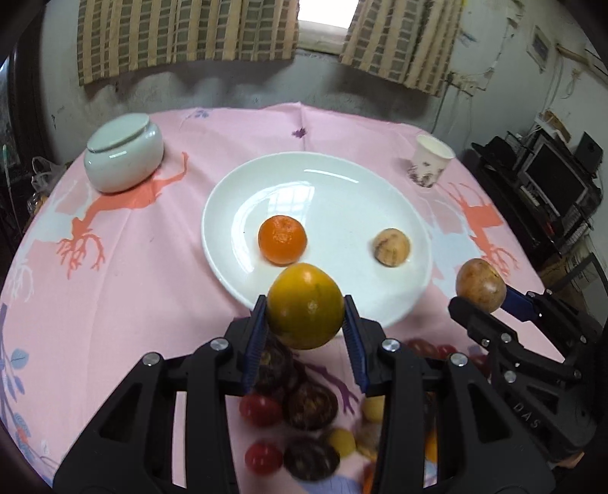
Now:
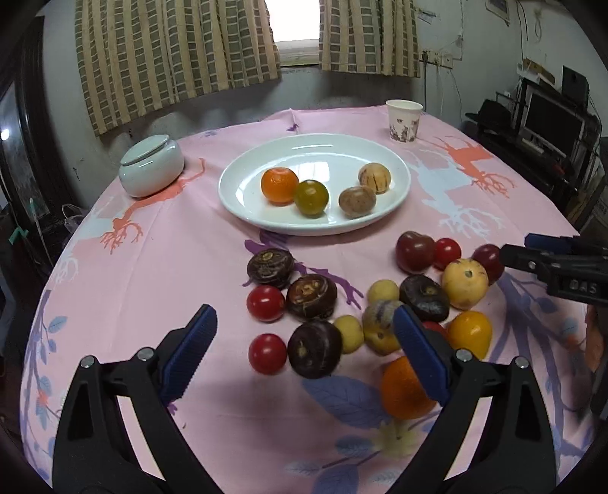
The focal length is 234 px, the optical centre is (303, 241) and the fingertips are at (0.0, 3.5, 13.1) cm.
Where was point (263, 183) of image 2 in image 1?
[261, 235]
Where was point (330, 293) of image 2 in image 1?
[332, 415]
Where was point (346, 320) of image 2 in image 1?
[343, 436]
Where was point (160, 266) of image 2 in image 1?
[127, 322]
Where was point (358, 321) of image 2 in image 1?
[353, 434]
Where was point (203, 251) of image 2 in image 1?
[179, 315]
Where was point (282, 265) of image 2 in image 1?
[281, 370]
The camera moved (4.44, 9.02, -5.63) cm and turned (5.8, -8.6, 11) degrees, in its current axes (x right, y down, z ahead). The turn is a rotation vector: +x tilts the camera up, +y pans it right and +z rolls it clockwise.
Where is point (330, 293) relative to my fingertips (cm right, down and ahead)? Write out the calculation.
In image 1: (332, 415)
Lens distortion: too large to triangulate
Depth by eye ≈ 17.2 cm
Right of the camera = (x - centre x) × depth / focal length = (330 - 303) × 17.2 / 234 = 2.0 cm
Down from the camera = (y - centre y) × depth / focal length = (293 - 241) × 17.2 / 234 = 3.8 cm
From the fingertips = (right, down, depth) - fingertips = (2.0, 3.8, 17.2) - (0.0, 3.5, 13.1) = (2.0, 0.3, 4.1) cm
Is that point where the fingertips would close? no
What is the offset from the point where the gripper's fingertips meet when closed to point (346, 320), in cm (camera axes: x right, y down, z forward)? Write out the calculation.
In image 1: (343, 436)
Lens distortion: too large to triangulate
Depth by eye ≈ 15.7 cm
Right of the camera ≈ 3.0 cm
Down from the camera ≈ 5.6 cm
From the fingertips = (right, down, depth) - fingertips = (3.0, 5.6, 15.7) - (0.0, 3.5, 13.1) = (3.0, 2.1, 2.6) cm
Is that point where the fingertips would close? no
